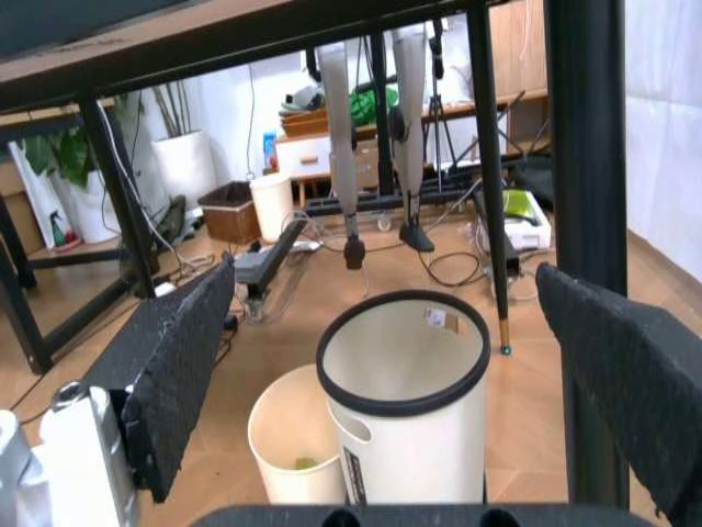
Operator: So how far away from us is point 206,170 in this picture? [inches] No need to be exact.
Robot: Roughly 102 inches from the viewpoint.
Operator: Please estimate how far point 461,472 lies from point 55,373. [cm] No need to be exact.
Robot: 162 centimetres or so.
